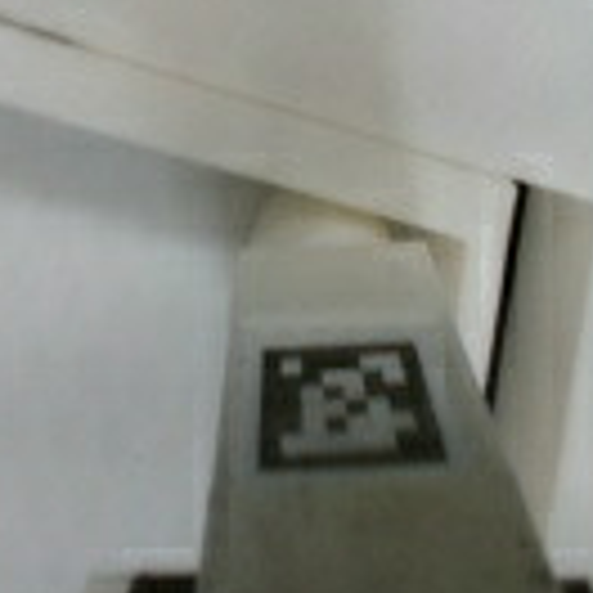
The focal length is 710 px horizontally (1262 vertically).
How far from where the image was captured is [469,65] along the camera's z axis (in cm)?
11.0

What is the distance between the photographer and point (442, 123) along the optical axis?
11.2 cm

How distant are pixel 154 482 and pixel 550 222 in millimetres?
83

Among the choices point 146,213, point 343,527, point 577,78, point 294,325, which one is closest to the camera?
point 343,527

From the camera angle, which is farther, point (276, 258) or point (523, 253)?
point (523, 253)

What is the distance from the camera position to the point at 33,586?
5.87 inches

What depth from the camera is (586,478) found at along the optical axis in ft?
0.41

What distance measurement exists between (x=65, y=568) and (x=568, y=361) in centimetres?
10.2

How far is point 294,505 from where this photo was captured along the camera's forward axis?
7.0 cm

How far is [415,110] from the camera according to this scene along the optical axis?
0.11 m

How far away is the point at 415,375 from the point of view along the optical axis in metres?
0.08

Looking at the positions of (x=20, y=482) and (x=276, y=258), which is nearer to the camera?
(x=276, y=258)

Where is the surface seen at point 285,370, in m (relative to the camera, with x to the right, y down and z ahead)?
(-0.001, 0.005, 0.085)

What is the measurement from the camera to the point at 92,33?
106mm

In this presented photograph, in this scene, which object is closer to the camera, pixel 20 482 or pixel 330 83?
pixel 330 83

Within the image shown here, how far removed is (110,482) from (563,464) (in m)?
0.09

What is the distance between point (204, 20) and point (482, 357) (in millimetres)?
55

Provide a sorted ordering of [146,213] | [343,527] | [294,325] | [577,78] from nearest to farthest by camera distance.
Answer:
[343,527]
[294,325]
[577,78]
[146,213]

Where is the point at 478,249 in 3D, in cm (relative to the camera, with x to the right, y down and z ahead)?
(3.0, -0.4, 11.5)

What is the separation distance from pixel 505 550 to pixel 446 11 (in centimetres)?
5.8

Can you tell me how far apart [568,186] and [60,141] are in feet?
0.30

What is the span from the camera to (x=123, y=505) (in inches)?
5.78

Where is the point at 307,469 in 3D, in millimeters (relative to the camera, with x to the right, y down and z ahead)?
(1, 10, 73)
